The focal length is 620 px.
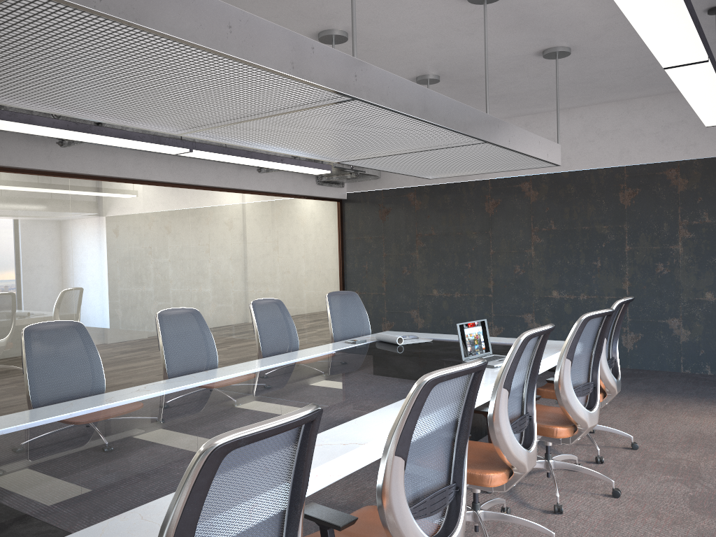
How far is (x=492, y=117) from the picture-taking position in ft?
14.5

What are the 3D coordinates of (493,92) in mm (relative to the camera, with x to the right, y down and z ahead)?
(1570, -2030, 7159)

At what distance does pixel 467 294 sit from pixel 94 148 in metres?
5.29

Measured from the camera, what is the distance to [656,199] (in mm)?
7552

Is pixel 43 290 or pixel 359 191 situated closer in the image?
pixel 43 290

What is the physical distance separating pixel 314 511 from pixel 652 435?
12.6ft

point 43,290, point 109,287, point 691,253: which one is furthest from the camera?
point 691,253

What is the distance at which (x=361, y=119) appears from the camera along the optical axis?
11.9 ft

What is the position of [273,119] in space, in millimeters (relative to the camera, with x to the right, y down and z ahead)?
(-484, -853, 3558)

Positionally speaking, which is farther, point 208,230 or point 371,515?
point 208,230

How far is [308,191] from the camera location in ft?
30.8

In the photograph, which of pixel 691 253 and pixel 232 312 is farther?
pixel 232 312

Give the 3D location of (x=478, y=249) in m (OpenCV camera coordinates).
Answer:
(1.73, -0.28, 8.90)

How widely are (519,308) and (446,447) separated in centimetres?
656

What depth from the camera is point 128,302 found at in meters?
6.95

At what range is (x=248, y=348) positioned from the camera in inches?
334

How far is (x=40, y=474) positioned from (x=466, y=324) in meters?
2.87

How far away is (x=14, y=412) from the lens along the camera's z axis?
5923mm

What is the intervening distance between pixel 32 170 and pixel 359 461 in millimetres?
5079

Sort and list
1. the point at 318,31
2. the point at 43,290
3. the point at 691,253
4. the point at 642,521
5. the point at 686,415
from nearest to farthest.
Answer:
the point at 642,521, the point at 318,31, the point at 686,415, the point at 43,290, the point at 691,253

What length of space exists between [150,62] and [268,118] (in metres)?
1.10

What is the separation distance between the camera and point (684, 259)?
740 centimetres

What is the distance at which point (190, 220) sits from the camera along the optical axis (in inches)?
303
